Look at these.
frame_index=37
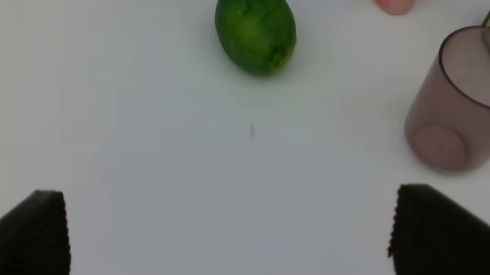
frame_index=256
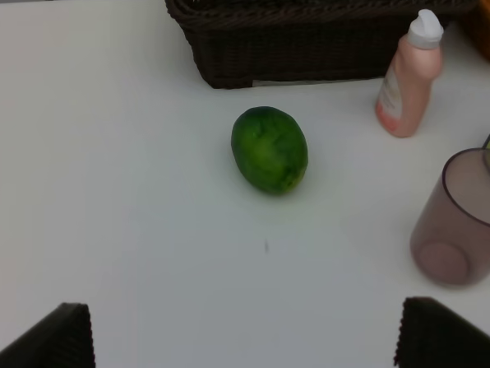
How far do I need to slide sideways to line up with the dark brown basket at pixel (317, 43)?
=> 8.3 cm right
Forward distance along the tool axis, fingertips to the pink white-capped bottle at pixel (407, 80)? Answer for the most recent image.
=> about 34.3 cm
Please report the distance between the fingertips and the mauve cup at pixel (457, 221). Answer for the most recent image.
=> about 25.7 cm
